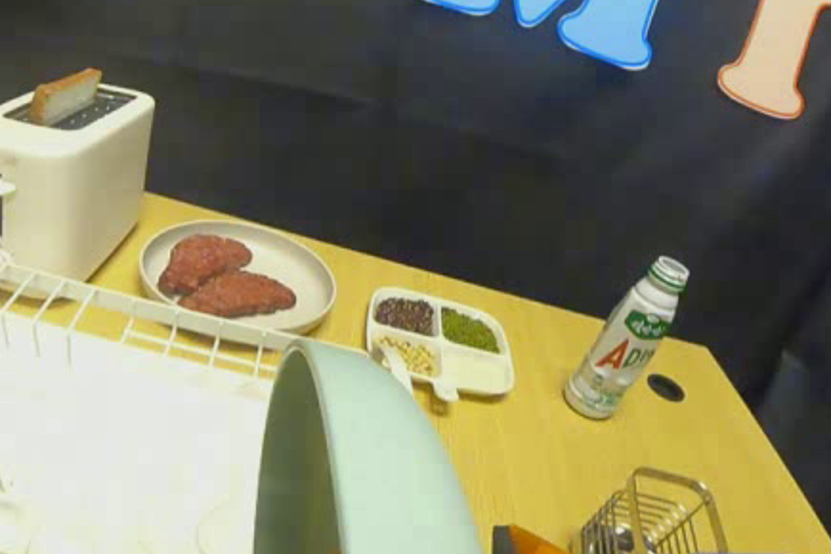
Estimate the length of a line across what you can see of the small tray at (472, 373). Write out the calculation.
Actual size ≈ 15.6 cm
Opposite edges: (365, 329), (513, 365)
Size in pixels = √((513 - 365)² + (365 - 329)²) = 152 px
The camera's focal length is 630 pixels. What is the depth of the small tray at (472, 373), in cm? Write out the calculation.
Distance from the camera = focal length · actual size / size in pixels = 630 · 15.6 / 152 = 64.7 cm
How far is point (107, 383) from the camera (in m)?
0.42
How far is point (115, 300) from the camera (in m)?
0.43
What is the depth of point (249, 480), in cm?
39.4
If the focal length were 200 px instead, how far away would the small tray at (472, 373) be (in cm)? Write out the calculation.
Distance from the camera = focal length · actual size / size in pixels = 200 · 15.6 / 152 = 20.5 cm
